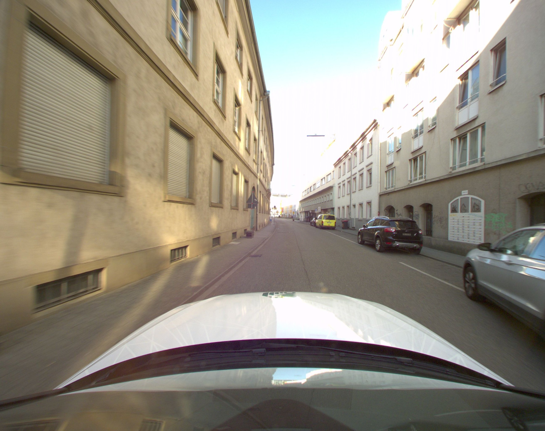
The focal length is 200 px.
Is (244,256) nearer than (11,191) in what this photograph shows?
No

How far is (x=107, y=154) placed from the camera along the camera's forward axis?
12.9 feet

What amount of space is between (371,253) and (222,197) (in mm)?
7221

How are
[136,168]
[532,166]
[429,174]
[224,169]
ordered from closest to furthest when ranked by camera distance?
1. [136,168]
2. [532,166]
3. [224,169]
4. [429,174]

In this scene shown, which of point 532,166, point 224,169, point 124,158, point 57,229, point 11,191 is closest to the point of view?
point 11,191

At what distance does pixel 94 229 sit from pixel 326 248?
27.6ft

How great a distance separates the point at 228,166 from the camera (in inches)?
416

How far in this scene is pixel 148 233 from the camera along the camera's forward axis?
15.7 feet

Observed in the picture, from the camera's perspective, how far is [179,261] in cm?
611

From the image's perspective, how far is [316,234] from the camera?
680 inches

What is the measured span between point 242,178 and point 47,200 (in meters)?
11.0

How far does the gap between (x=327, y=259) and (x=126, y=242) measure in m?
5.90

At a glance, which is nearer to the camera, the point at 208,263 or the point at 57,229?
the point at 57,229

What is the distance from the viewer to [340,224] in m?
29.5

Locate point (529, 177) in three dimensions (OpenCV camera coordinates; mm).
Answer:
(7780, -1117, 6259)

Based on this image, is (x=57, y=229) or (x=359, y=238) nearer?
(x=57, y=229)

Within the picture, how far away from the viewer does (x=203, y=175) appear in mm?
7571

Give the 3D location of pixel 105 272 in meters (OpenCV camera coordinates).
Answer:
(-3.17, 1.06, 3.79)

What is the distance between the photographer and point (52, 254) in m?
2.93

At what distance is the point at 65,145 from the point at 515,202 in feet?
38.4

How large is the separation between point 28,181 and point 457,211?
42.2 feet

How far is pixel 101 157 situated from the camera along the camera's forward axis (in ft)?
12.5

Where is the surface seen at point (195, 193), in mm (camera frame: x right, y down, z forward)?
(-2761, -684, 6967)
